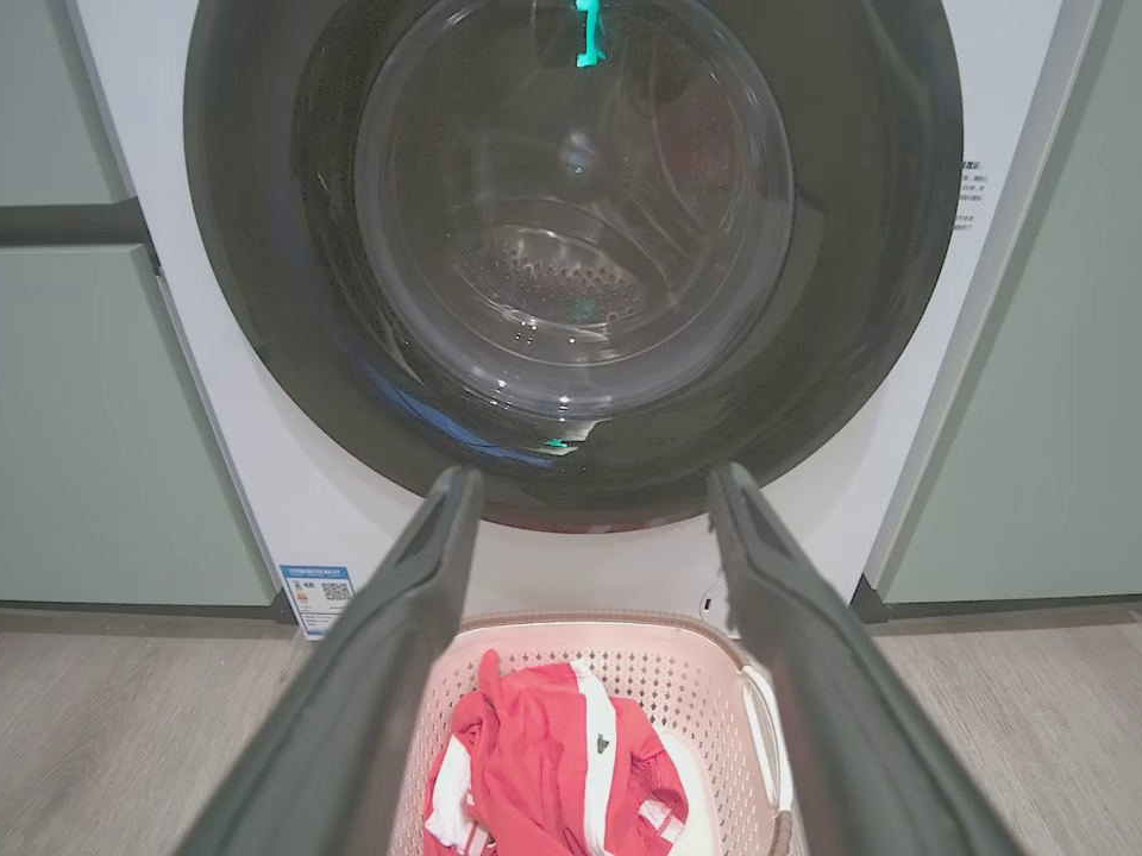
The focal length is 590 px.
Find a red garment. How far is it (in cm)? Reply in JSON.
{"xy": [573, 788], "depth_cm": 46.0}
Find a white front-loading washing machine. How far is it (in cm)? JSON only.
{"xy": [569, 233], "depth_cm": 44.5}
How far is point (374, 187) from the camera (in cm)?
41.0
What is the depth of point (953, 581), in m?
0.637
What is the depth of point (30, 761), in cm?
56.8
